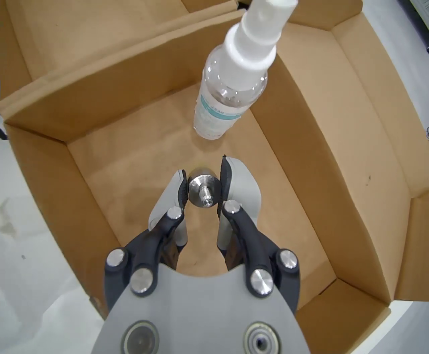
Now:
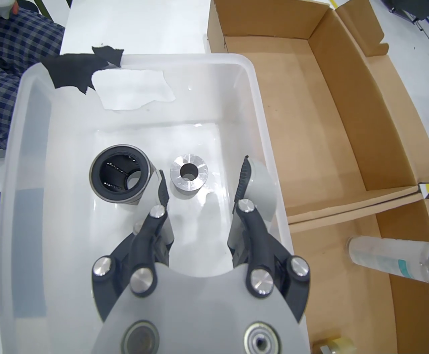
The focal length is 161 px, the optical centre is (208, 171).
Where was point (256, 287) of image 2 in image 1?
on the gripper
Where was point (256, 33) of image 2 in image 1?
out of view
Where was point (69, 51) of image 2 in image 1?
out of view
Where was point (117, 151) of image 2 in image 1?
out of view
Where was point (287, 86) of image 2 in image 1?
out of view
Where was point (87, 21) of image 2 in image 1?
out of view
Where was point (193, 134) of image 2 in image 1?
out of view
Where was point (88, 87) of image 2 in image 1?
out of view
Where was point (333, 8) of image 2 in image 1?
out of view
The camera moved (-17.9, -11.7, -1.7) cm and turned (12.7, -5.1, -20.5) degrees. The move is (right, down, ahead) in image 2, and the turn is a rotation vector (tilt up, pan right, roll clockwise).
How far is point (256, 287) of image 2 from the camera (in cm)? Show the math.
Same point in image 1: it moves with the camera, so can't triangulate
Depth ≈ 5.4 cm
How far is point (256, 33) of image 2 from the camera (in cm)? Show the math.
Same point in image 1: out of view, so can't triangulate
Depth ≈ 27.4 cm
